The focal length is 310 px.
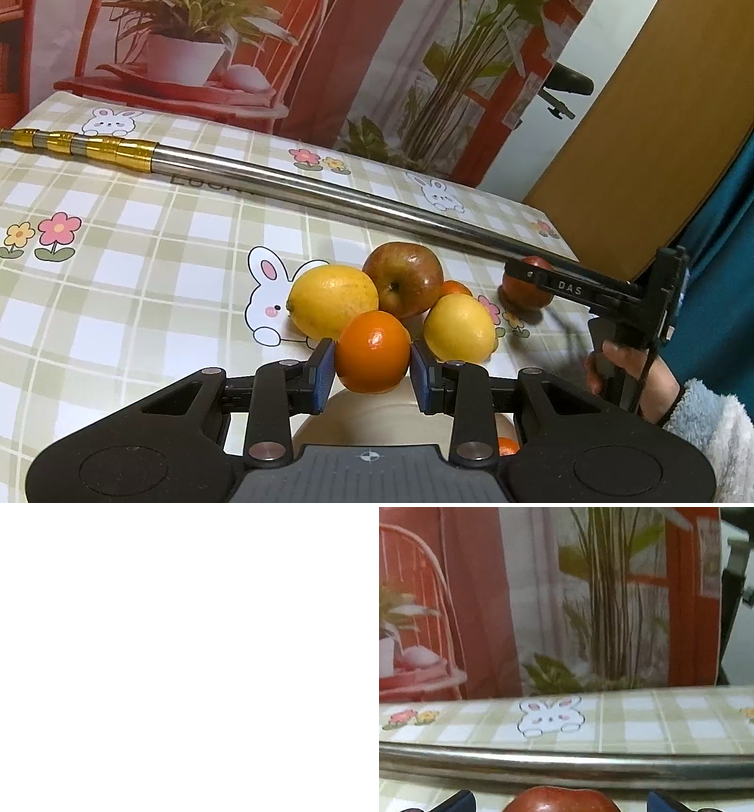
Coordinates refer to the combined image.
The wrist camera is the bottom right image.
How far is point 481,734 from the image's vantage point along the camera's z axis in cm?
31.6

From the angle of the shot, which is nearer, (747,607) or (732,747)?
(732,747)

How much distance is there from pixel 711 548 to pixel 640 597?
0.165 meters

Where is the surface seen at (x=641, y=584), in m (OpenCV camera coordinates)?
(0.129, -0.135, 0.530)

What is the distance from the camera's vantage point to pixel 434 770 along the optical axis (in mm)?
239

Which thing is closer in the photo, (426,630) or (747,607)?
(426,630)

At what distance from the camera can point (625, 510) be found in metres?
0.489

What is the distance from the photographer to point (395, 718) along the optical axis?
0.374 meters

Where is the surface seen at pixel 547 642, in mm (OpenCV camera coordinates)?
(-36, -31, 582)

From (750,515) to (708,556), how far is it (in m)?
0.277

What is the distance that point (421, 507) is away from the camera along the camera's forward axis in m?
0.491

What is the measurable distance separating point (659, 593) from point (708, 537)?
0.145 meters

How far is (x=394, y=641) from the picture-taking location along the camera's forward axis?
58.2 cm

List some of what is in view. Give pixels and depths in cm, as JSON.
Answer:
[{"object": "long steel pole", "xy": [576, 767], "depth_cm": 21.6}]

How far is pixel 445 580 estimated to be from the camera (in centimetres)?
54.3

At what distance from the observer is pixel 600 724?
0.317 meters

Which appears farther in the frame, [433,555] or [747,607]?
[747,607]

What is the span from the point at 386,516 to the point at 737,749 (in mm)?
667
